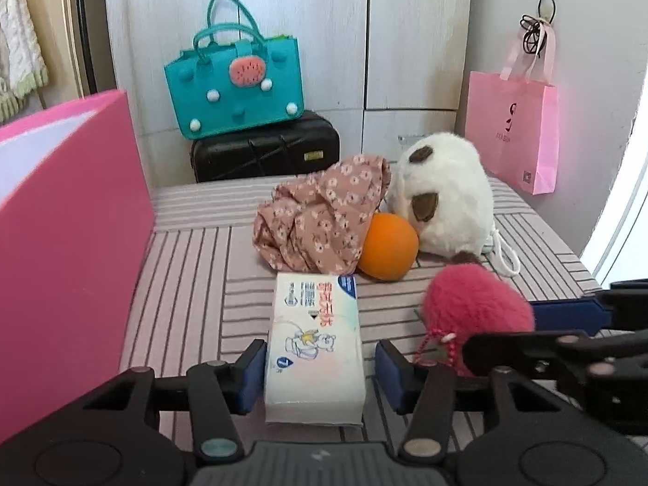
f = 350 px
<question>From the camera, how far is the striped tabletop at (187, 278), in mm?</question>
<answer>211</answer>
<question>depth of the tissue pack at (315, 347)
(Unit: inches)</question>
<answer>5.9</answer>
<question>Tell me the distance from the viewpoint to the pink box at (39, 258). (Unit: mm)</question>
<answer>96</answer>
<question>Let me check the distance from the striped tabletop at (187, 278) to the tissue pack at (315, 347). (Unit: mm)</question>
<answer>107</answer>
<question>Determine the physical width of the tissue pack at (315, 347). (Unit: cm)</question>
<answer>4.1</answer>
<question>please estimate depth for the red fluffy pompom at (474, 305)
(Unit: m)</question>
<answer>0.135</answer>
